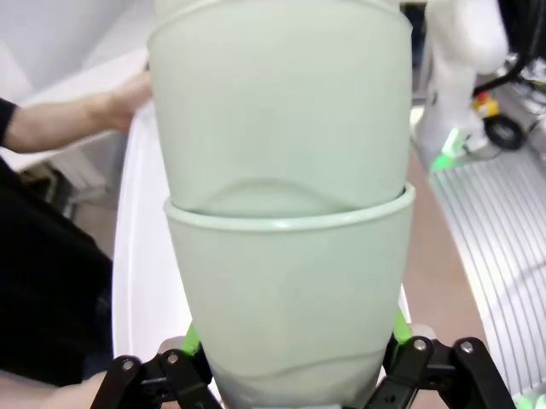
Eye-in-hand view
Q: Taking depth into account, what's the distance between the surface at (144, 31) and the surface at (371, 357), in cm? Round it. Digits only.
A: 209
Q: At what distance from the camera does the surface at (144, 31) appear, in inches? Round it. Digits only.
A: 63
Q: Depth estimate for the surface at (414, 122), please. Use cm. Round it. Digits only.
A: 82
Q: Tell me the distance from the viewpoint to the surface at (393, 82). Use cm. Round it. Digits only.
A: 7
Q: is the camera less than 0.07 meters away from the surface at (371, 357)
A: nope
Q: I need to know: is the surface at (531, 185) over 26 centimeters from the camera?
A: yep
